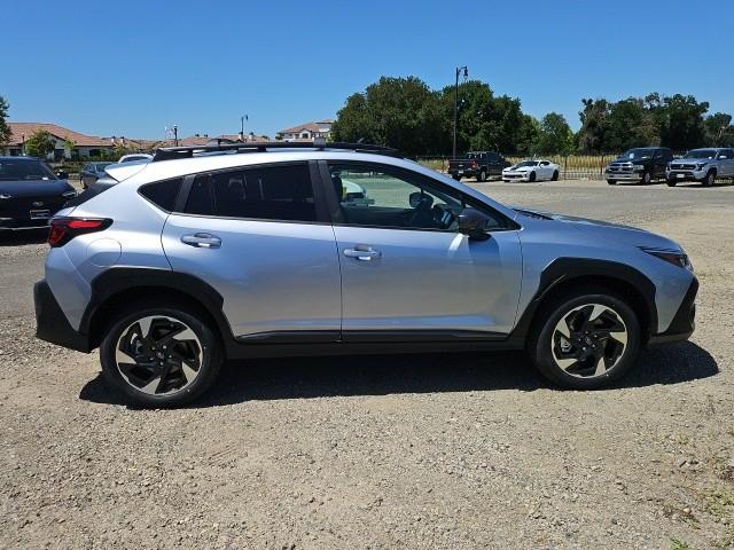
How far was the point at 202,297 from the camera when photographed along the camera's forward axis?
153 inches

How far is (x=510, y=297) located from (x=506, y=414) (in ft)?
2.55

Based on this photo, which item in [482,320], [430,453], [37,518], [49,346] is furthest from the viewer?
[49,346]

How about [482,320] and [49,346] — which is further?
[49,346]

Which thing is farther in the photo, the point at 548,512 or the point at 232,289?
the point at 232,289

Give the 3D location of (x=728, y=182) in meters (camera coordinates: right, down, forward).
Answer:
(19.70, -5.03, 32.97)

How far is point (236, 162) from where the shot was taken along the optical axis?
4094 millimetres

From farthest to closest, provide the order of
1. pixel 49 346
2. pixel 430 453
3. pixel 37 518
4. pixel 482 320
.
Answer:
pixel 49 346, pixel 482 320, pixel 430 453, pixel 37 518

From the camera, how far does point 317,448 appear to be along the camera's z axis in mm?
3514

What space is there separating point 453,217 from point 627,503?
204cm

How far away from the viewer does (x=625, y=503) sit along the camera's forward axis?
2.96m

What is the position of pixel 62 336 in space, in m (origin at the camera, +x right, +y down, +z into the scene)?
(-2.00, 0.40, 3.97)

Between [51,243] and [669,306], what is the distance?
4.21 m

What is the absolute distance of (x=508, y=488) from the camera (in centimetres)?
310

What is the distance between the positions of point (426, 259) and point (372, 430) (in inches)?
45.1

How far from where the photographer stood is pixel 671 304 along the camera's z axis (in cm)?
425

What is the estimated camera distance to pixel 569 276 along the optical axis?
4.12m

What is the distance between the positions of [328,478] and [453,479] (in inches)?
25.9

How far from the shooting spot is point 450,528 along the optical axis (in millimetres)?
2781

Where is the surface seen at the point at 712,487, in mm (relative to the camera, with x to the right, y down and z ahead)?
(1753, 1079, 3070)

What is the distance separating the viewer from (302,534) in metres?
2.76

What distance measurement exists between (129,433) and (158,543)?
118cm

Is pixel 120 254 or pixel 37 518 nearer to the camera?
pixel 37 518
